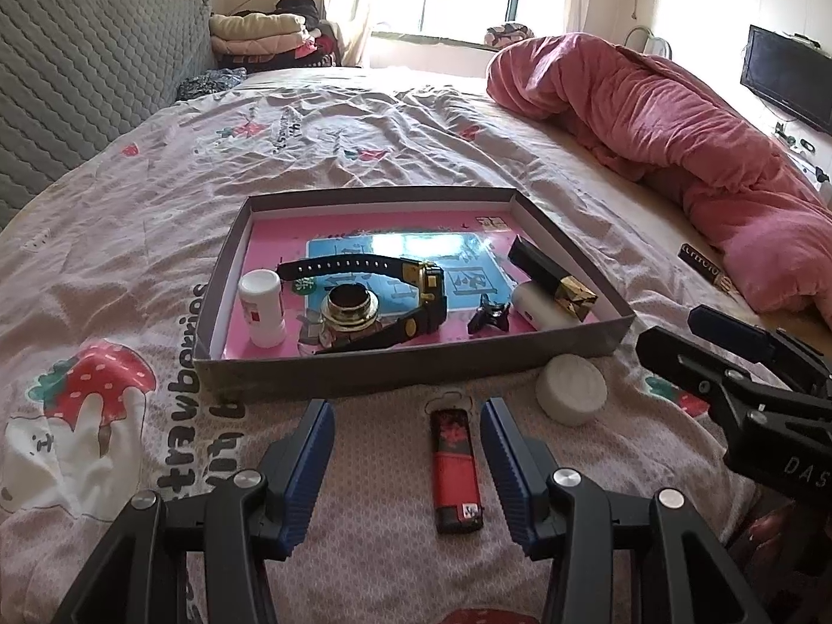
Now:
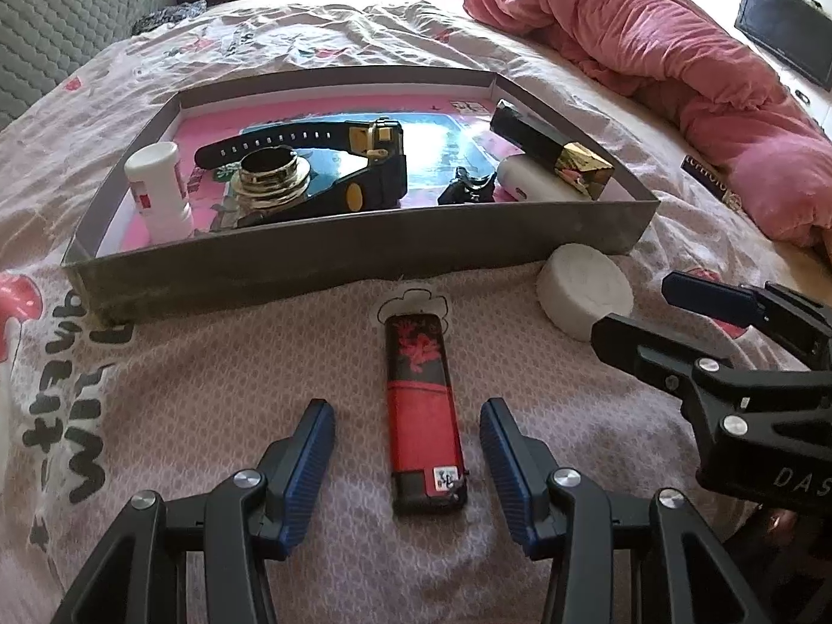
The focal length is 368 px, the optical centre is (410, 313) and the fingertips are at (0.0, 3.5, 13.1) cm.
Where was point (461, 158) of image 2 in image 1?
[485, 282]
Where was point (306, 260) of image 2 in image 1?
[379, 373]
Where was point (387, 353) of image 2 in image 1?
[432, 435]
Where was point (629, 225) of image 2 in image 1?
[610, 335]
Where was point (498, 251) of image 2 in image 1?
[509, 364]
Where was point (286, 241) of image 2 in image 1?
[366, 362]
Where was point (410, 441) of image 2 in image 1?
[447, 488]
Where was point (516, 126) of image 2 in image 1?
[526, 261]
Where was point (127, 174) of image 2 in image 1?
[243, 296]
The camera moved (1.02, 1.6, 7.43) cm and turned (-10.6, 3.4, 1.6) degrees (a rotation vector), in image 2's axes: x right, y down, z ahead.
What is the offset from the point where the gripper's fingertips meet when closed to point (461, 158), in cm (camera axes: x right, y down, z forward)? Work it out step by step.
Match in image 1: (485, 282)
Lens distortion: too large to triangulate
Depth by eye ~ 22.3 cm
Right of the camera ~ 3.4 cm
Down from the camera ~ -10.1 cm
Offset = (right, down, depth) - fingertips = (3.4, -10.1, 22.3) - (0.0, 3.5, 13.1) = (3.4, -13.6, 9.2) cm
Is that point where the fingertips would close? no
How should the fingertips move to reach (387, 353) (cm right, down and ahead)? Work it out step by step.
Match in image 1: (432, 435)
Lens distortion: small
Corrected for the turn = (432, 435) rotated by (10.6, -3.4, -1.6) degrees = (412, 363)
Parallax in x = 412 - 387 = 25 px
Pixels from centre = 412 - 410 = 2 px
Depth = (focal length * move right - pixels from centre * move ahead) / parallax = (368 * 1.02 - 2 * 7.43) / 25 = (375.36 - 14.86) / 25 = 360.5 / 25 = 14.4 cm
Right of the camera = (x - centre x) * depth / focal length = (387 - 410) * 14.4 / 368 = -0.9 cm
Down from the camera = (y - centre y) * depth / focal length = (353 - 313) * 14.4 / 368 = 1.6 cm
Offset = (right, down, depth) - fingertips = (-0.9, 1.6, 14.4) - (0.0, 3.5, 13.1) = (-0.9, -1.9, 1.3) cm
Is that point where the fingertips would close? no
